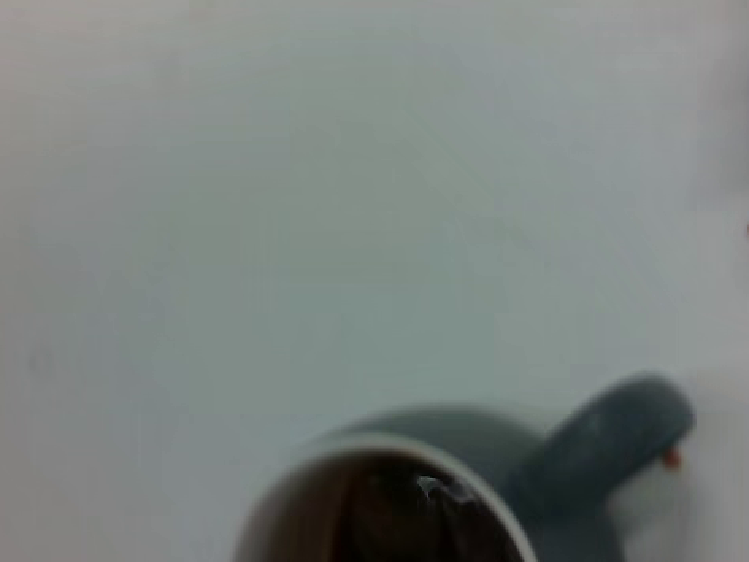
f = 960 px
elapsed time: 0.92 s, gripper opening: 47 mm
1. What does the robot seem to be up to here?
Possibly approaching a mug
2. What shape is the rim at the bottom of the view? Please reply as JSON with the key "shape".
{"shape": "round"}
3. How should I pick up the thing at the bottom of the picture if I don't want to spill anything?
Hold it by its handle and keep it upright, since there may be dark liquid inside.
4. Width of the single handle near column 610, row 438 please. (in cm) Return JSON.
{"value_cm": 1.9}
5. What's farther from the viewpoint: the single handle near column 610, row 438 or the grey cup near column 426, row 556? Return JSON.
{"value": "grey cup"}
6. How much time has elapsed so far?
The elapsed time is 0.92 s.
